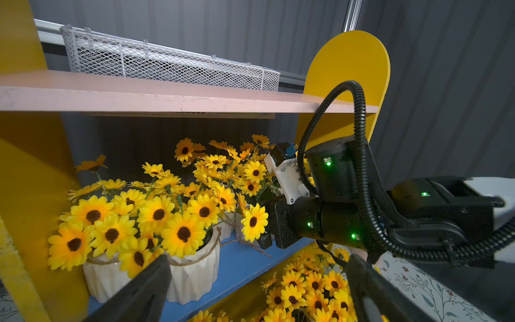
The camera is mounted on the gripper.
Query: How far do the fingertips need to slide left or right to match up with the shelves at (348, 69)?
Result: 201 mm right
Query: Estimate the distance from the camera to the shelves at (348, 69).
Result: 399 mm
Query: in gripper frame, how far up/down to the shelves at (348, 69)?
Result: 76 mm up
